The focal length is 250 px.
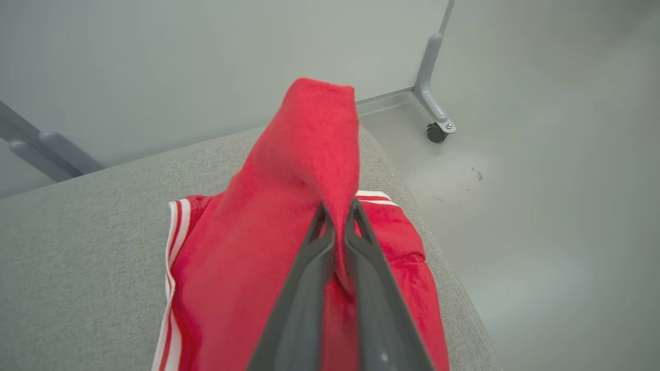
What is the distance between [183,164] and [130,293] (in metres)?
0.15

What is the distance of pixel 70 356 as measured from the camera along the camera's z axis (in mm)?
201

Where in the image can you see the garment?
[304,170]

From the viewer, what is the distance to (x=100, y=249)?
250 mm

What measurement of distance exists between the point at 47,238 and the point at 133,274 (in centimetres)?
12.0

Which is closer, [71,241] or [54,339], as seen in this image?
[54,339]

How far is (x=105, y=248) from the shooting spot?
9.86 inches

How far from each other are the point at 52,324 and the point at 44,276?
0.05m

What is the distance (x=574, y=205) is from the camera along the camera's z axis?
57.6 cm

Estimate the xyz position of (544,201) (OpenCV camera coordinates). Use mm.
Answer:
(504, 39, 581)

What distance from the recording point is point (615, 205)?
57.9cm

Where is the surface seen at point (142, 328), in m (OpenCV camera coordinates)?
(-0.160, 0.124, 0.213)

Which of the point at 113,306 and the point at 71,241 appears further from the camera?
the point at 71,241

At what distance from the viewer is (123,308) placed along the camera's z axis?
0.724 ft

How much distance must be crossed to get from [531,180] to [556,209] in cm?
8.5

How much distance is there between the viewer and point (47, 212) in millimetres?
278

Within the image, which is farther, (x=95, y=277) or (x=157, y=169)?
(x=157, y=169)

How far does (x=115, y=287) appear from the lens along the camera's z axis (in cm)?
23.0

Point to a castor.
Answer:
(436, 131)
